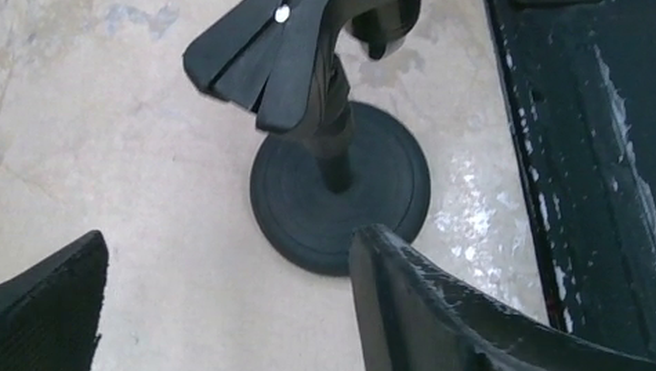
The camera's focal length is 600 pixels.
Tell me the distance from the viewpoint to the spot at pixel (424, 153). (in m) 0.385m
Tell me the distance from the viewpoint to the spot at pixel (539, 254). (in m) 0.377m
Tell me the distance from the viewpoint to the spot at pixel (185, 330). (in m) 0.345m
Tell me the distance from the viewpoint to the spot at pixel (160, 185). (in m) 0.382m
